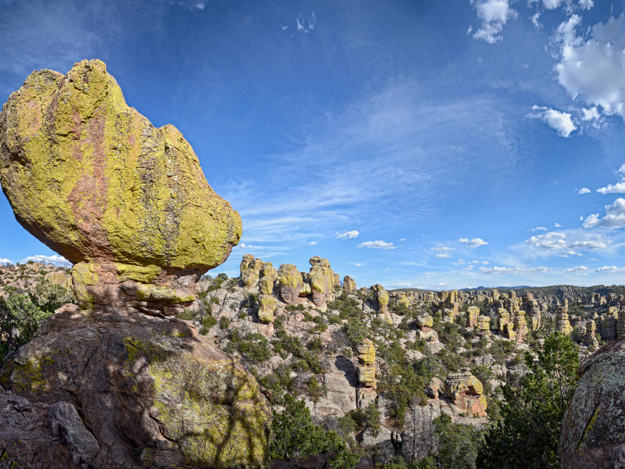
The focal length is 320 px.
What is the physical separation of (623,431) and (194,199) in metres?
9.73

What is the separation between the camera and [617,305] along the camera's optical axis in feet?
247

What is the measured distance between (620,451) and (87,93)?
12.3 meters

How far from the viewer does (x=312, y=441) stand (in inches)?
469

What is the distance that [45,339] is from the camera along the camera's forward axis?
278 inches

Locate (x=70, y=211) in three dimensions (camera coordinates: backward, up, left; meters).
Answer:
(-7.66, 0.55, 5.81)

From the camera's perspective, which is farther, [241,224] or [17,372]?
[241,224]

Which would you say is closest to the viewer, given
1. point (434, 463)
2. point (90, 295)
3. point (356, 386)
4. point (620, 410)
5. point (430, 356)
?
point (620, 410)

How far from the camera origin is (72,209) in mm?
7674

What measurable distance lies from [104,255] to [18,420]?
3722mm

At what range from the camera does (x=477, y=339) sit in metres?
51.1

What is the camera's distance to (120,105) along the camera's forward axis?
8.41 metres

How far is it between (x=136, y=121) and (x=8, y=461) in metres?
7.40

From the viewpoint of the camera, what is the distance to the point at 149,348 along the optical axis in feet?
25.4

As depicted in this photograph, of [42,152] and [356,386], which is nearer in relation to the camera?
[42,152]

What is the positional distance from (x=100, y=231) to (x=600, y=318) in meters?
79.4

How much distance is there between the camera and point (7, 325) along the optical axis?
17614mm

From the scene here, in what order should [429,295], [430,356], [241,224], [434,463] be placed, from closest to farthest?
[241,224] → [434,463] → [430,356] → [429,295]

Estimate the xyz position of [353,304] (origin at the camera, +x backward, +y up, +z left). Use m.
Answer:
(-54.03, -11.88, -6.98)

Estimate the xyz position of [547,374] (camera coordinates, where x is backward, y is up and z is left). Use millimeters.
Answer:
(-10677, -4653, -7834)

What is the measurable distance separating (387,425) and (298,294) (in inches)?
843

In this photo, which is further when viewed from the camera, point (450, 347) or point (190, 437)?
point (450, 347)

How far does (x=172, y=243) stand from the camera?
27.6 ft
